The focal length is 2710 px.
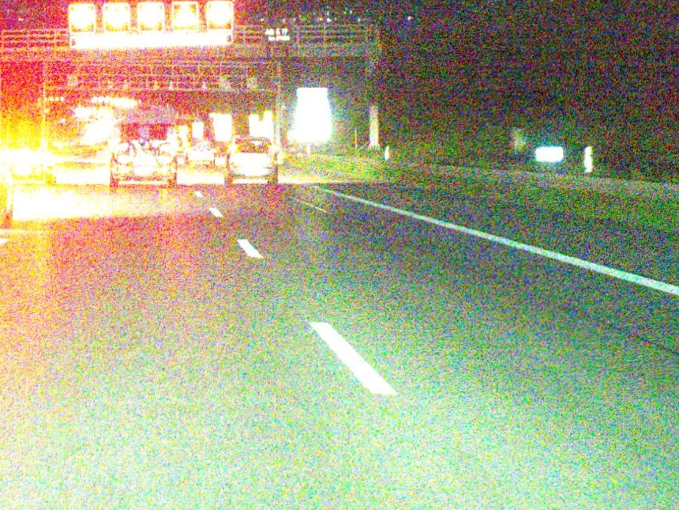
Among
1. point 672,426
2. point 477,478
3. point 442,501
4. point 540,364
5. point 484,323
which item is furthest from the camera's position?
point 484,323

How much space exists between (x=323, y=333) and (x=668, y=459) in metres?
7.78

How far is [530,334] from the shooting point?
20928 mm

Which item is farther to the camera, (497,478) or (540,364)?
(540,364)

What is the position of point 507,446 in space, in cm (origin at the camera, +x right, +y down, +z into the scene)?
(82, 93, 1341)

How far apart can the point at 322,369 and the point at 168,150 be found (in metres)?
61.8

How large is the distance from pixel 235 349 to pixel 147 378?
256cm

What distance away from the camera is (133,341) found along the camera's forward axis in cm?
1948

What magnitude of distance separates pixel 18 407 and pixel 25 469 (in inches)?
110

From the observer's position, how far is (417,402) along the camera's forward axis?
50.6ft

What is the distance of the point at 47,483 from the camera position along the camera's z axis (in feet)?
38.4

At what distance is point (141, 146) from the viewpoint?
260 ft

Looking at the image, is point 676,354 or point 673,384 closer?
point 673,384

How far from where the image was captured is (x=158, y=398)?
612 inches

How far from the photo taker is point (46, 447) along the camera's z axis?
13.1 metres

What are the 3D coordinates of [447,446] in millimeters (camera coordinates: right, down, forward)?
(529, 931, 13390)

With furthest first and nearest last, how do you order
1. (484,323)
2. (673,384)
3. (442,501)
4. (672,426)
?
(484,323) > (673,384) > (672,426) > (442,501)

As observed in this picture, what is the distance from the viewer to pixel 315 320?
2217 centimetres

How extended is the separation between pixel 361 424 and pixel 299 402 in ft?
3.55

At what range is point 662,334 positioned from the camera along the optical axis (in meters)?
21.0

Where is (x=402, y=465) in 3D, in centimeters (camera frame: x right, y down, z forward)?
(29, 95, 1242)

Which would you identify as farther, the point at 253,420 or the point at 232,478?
the point at 253,420

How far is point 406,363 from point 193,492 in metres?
6.75
